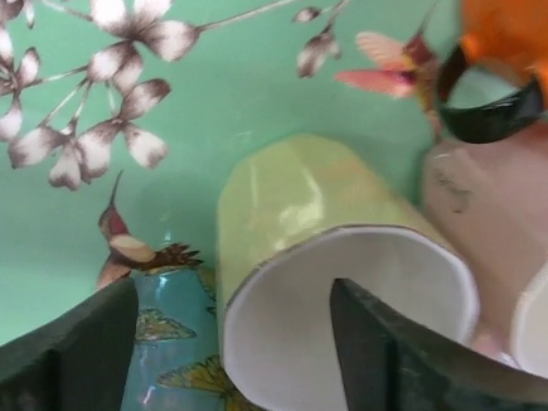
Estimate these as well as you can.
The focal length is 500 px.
Which word wrongly describes where the pale yellow-green ceramic mug at (x=308, y=217) is relative to the black handle at (x=489, y=122), left or right?
right

If you counted objects on each side of the photo's vertical midline, which side's count, right or left, would include the green tray at (x=13, y=245)?
left

Moving from the pale yellow-green ceramic mug at (x=308, y=217) to the black handle at (x=489, y=122), does the horizontal pixel coordinate increase?
yes

